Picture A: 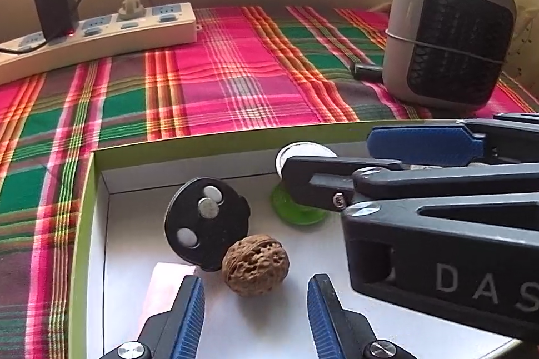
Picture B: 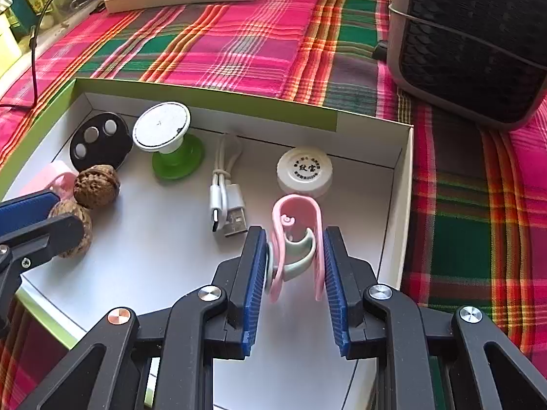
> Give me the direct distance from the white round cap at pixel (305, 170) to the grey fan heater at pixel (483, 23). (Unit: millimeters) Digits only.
130
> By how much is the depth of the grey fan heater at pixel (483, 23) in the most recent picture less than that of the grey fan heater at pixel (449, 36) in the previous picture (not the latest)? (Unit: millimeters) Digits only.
90
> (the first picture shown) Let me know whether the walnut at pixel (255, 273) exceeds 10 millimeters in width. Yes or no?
yes
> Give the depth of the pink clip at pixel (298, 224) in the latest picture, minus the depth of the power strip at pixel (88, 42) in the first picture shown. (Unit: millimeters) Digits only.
-168
